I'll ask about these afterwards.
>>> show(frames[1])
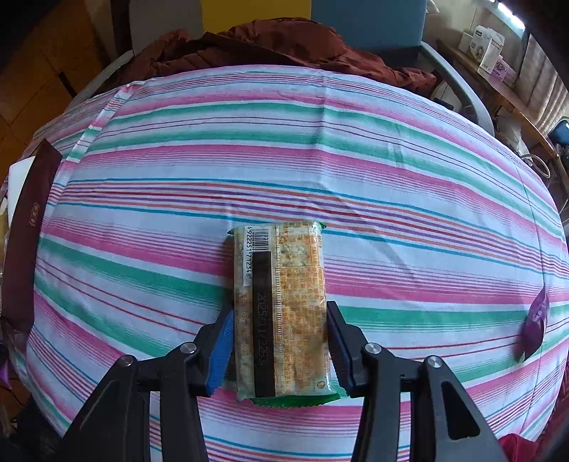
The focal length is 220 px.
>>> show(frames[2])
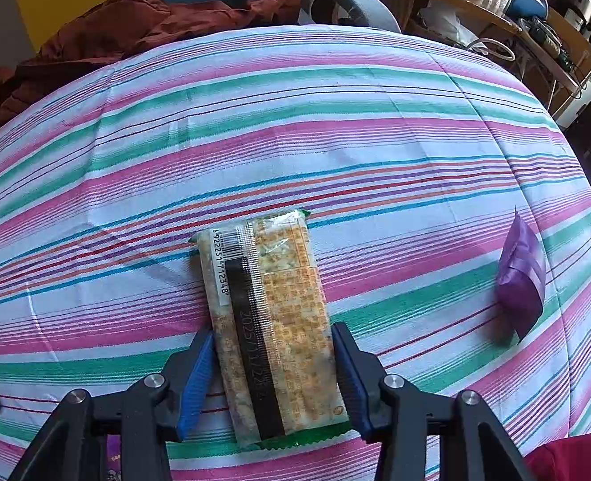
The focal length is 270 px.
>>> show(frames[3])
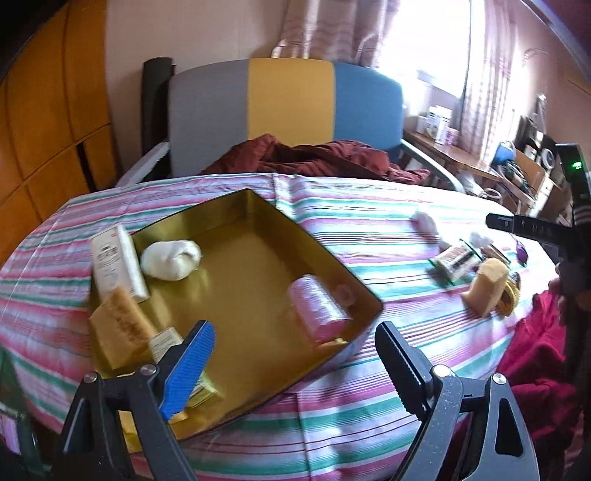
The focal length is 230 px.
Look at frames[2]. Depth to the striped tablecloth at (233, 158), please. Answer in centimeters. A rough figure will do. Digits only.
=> 16
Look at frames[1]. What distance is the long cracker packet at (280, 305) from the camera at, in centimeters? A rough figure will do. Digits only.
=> 11
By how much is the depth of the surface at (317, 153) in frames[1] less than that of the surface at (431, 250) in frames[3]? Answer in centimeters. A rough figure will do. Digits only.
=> 19
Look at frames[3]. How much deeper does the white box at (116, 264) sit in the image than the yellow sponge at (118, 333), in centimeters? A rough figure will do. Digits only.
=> 4
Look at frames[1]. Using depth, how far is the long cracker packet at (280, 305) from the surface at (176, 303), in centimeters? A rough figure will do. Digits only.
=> 7
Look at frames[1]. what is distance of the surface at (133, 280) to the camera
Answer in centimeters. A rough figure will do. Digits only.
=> 14
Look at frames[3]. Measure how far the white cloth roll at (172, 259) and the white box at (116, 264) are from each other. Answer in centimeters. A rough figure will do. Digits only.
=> 7
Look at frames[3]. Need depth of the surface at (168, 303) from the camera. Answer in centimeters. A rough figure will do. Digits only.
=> 25
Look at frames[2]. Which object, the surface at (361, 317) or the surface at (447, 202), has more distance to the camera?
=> surface at (447, 202)
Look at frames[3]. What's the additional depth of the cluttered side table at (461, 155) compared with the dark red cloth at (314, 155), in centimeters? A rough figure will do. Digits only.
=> 35
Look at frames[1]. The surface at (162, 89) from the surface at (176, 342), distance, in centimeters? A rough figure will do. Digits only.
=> 33
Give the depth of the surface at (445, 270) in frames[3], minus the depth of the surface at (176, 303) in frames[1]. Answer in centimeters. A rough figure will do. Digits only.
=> 17
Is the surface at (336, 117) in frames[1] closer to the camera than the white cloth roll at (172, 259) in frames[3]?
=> yes
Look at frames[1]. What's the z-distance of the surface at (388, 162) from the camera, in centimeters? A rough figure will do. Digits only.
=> 17
